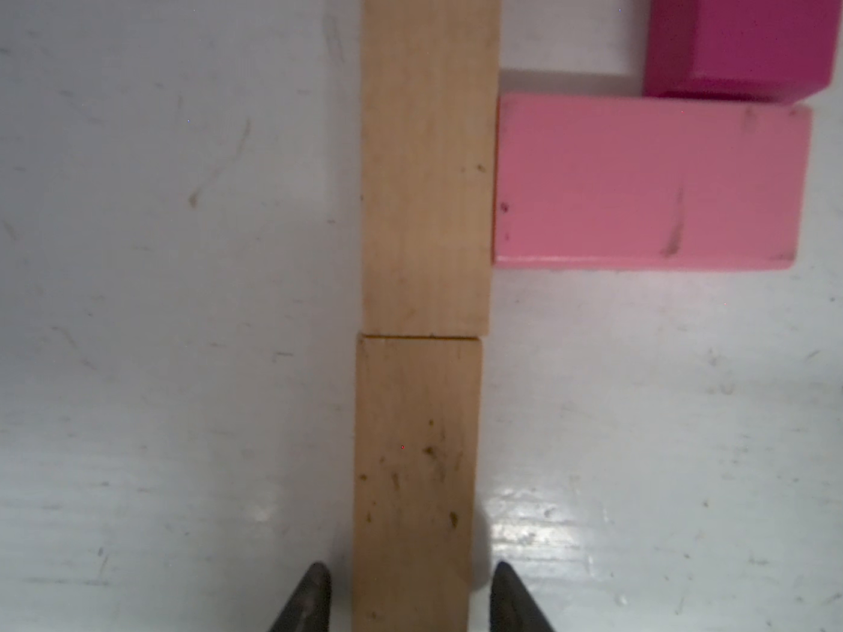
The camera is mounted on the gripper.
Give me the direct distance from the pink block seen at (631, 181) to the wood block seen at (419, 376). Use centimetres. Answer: The actual distance between the pink block seen at (631, 181) and the wood block seen at (419, 376) is close to 5.2 centimetres.
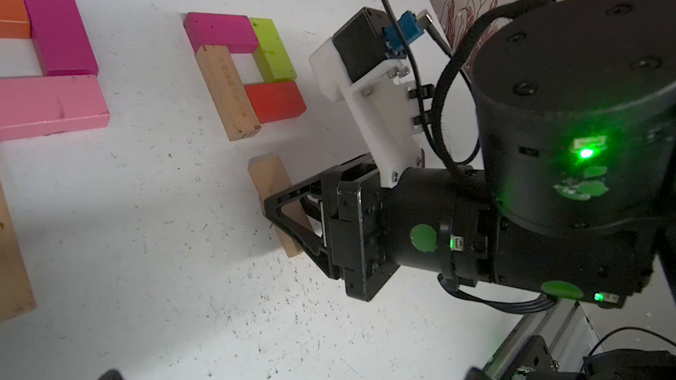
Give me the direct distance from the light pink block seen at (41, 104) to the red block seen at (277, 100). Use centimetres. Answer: The actual distance between the light pink block seen at (41, 104) and the red block seen at (277, 100) is close to 17.4 centimetres.
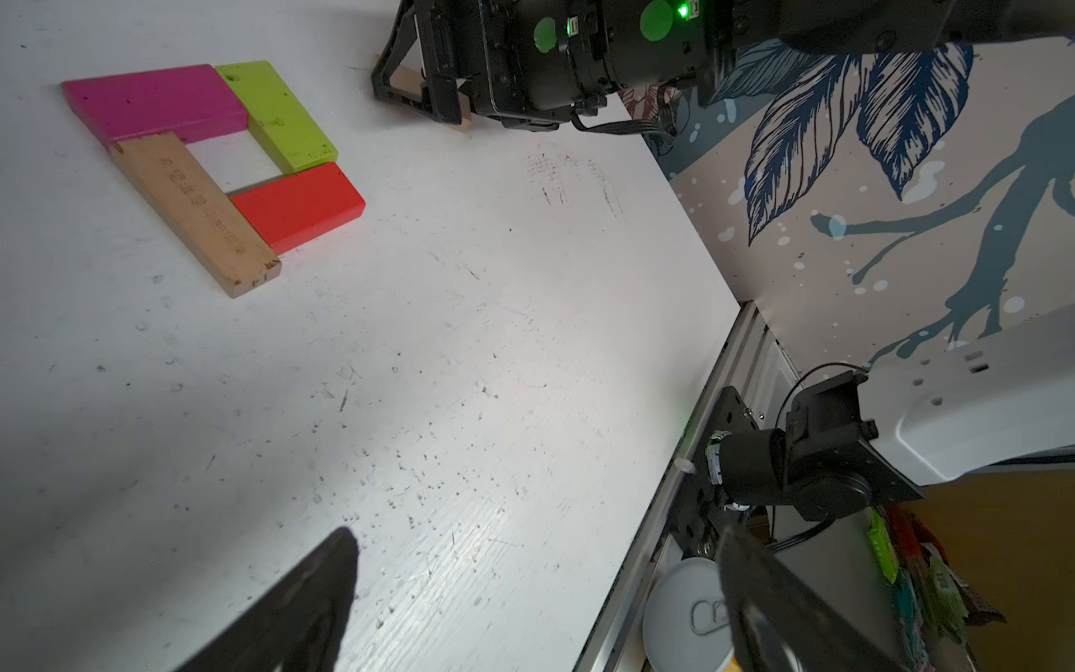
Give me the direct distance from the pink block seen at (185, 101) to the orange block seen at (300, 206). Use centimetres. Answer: The actual distance between the pink block seen at (185, 101) and the orange block seen at (300, 206) is close to 6.6 centimetres.
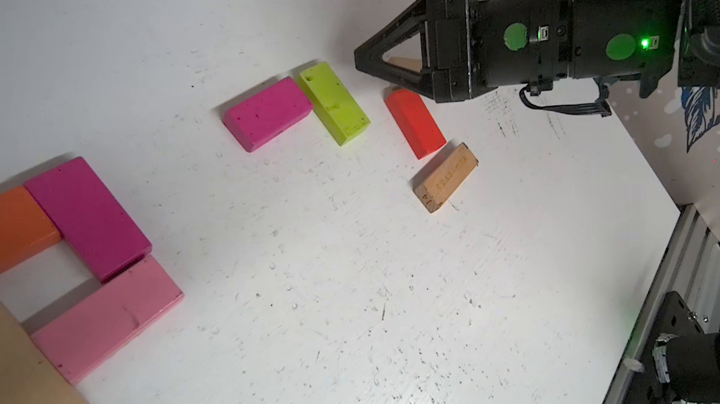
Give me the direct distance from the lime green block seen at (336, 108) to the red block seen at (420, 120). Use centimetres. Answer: The actual distance between the lime green block seen at (336, 108) and the red block seen at (420, 120) is close to 8.4 centimetres.
